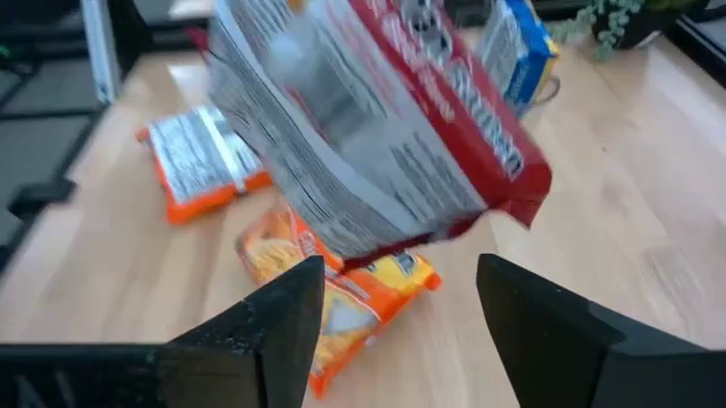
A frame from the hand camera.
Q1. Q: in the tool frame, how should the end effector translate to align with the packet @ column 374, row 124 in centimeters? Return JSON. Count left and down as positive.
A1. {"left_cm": 0.8, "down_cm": -4.0}

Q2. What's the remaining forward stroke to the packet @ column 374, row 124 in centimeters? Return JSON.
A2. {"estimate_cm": 1.6}

